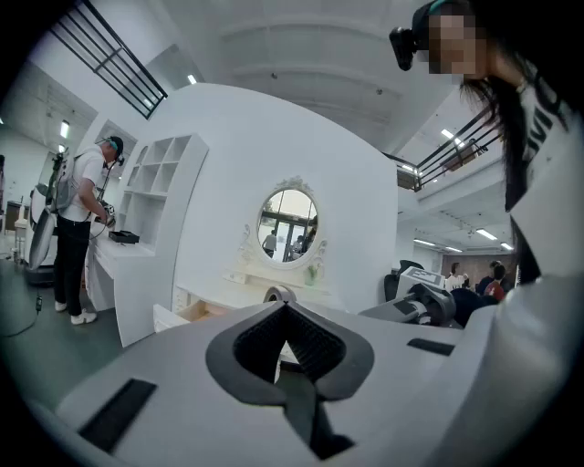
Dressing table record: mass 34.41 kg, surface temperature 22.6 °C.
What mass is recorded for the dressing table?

34.41 kg

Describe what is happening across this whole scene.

A gripper with dark, ridged jaws is in the foreground, facing a pale dressing table with an ornate oval mirror. A person with long dark hair and a head-mounted device leans in on the right, while another person in a white top stands working at a white shelving unit on the left. More people can be seen in the background on the right.

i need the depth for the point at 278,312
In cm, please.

9.4 cm or so.

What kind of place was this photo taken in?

A large, white-walled indoor workspace

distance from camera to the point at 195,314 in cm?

52.8 cm from the camera.

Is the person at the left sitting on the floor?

No

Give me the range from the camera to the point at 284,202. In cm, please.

That's 103.2 cm.

